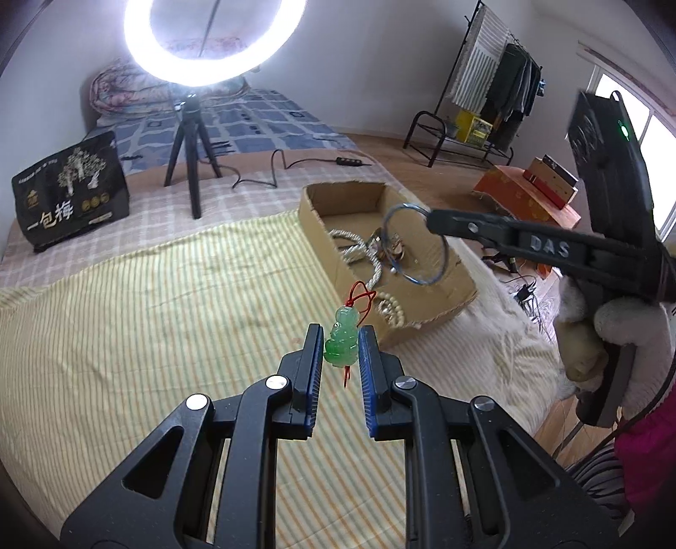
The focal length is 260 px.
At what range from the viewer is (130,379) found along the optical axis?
0.607 ft

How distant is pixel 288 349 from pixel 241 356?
0.167 feet

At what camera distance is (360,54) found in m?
1.35

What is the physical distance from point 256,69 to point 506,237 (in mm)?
1196

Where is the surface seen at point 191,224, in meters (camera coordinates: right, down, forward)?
(-0.228, -0.066, 0.355)

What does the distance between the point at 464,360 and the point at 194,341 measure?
1.086 ft

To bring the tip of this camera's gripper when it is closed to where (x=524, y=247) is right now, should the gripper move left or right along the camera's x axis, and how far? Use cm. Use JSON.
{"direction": "right", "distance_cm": 9.1}

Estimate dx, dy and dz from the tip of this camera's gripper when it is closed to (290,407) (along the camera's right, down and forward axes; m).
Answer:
(-0.015, 0.009, -0.059)

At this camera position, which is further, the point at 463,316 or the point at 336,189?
the point at 336,189

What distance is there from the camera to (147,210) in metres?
0.35

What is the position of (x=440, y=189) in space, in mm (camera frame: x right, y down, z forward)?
(648, -494, 1524)

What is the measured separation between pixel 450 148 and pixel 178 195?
2593 mm

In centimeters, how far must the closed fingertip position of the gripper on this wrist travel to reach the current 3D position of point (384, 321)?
12.8

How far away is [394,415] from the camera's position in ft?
0.22

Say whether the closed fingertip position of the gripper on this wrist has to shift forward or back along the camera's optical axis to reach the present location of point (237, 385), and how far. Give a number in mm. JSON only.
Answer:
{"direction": "forward", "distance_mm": 92}

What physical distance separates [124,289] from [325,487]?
32.0 cm

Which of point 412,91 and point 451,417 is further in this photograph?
point 412,91

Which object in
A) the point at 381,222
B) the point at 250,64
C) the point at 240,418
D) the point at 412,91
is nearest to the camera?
the point at 240,418

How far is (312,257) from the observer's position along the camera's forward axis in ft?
1.20

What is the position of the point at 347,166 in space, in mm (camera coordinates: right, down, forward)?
(23, -249, 615)

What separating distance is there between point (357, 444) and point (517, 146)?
3.25 meters

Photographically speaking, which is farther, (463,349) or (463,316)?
(463,316)

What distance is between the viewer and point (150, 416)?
170mm

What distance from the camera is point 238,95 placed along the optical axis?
0.89 meters

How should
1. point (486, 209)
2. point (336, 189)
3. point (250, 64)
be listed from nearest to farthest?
point (250, 64) < point (336, 189) < point (486, 209)

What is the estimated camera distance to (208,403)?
0.07 m

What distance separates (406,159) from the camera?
5.677 feet
